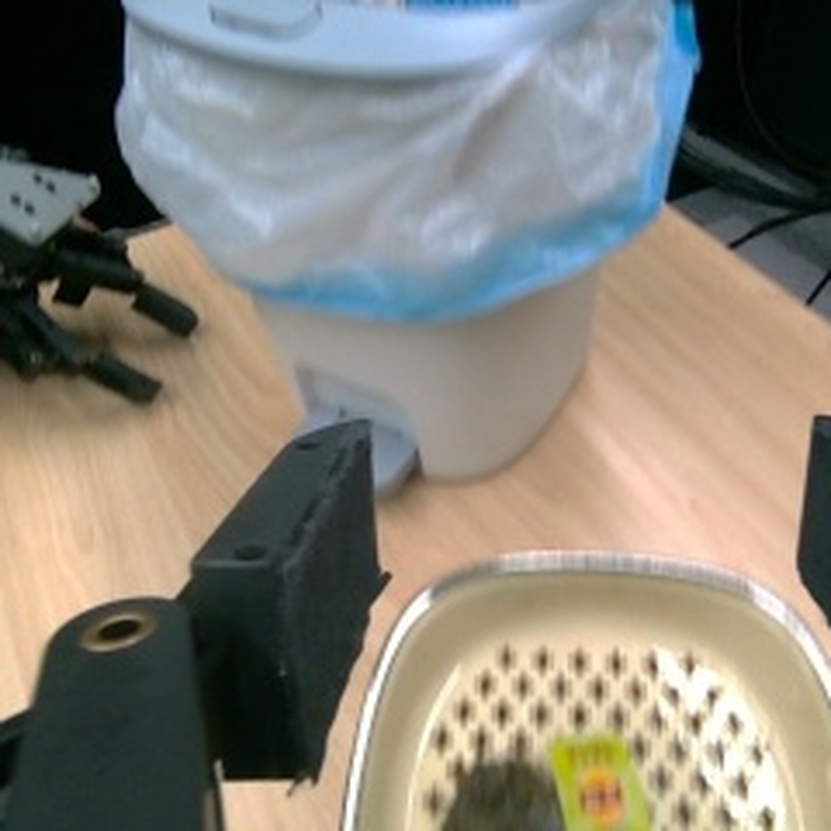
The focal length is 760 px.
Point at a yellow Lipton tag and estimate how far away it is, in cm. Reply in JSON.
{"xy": [600, 787], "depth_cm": 22.9}
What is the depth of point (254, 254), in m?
0.303
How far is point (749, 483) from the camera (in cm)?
43.4
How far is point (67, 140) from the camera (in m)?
1.319
